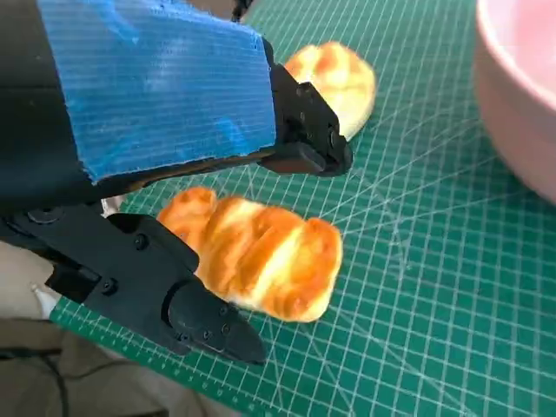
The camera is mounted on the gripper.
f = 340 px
(1) Please compute the straight-line distance between the long golden bread at (261, 255) and the round bun at (334, 82). Give it in meters. Just the number.
Solution: 0.138
(2) Tell me the distance from the viewpoint to the round bun at (334, 82). Give it in meters. Just the number.
Solution: 0.233
(3) How far back from the lens is the long golden bread at (261, 255)? Give it in meters. Just the number.
Solution: 0.163
(4) How much extra distance from the camera does point (403, 102) have compared with point (162, 329)? Give it in meters. Just the number.
Solution: 0.181
(5) I want the one farther from the camera, point (457, 162) or point (217, 271).
Solution: point (457, 162)
(6) what is distance between point (409, 196) and point (518, 390)
Give it in meters. Just the number.
Solution: 0.117
